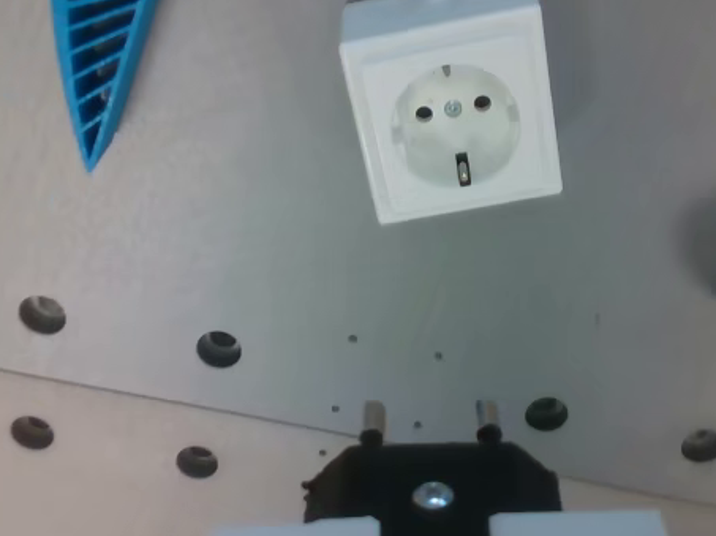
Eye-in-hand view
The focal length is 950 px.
What's the z-distance of pixel (444, 83) from the camera (mm)?
302 millimeters
Does pixel (465, 146) or pixel (307, 310) sit farther from the camera?
pixel (307, 310)
What depth does the camera see pixel (694, 483) at (mm)?
413 millimeters
Checking: how far is pixel (302, 252) from my camera right now (mm)?
372 millimeters
How far does pixel (500, 386) lie from the point of view of this shot (mm)?
396 millimeters
Estimate how far from the lens pixel (642, 478) is. In mm, please.
413 millimeters
